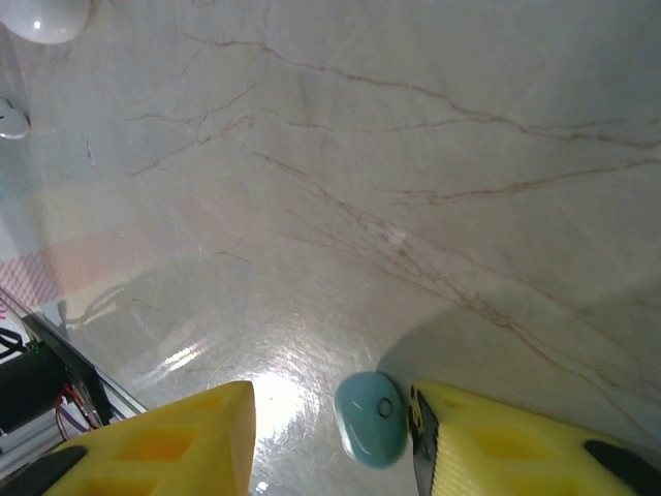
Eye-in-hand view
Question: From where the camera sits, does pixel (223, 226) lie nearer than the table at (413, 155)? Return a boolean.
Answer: False

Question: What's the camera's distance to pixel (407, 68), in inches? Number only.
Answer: 2.6

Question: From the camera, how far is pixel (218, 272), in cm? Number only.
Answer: 13.2

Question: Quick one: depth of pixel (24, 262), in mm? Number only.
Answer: 363

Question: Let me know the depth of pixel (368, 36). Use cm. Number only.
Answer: 6.8

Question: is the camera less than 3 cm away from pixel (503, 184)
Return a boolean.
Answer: False

